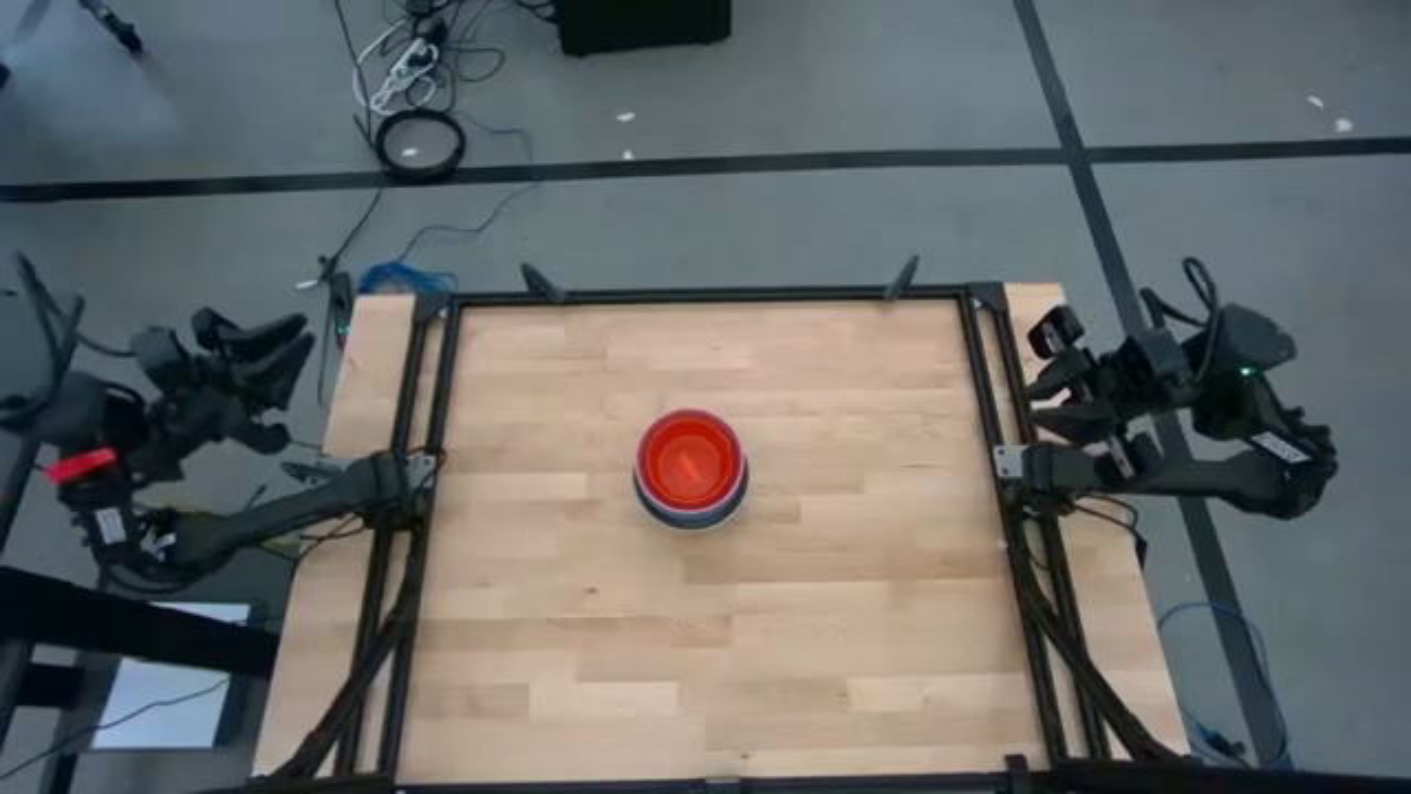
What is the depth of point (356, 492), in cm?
90.3
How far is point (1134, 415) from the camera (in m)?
0.666
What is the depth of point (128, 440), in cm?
63.7
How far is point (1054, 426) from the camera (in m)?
0.653
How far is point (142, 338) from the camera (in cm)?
63.4
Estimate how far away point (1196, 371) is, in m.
0.641
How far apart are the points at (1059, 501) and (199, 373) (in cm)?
99.2
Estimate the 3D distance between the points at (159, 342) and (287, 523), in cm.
34.5
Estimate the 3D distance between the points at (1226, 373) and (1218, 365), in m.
0.011
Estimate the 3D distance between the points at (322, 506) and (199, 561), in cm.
15.4
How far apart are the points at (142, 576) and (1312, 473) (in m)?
1.361
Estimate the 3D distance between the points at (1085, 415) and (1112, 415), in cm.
2.1
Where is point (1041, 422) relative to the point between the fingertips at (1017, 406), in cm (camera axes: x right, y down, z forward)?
2.2, 1.4, -0.1
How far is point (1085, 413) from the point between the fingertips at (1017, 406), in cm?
6.0
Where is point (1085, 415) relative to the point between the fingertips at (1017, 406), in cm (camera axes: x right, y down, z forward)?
5.8, 0.8, -0.9
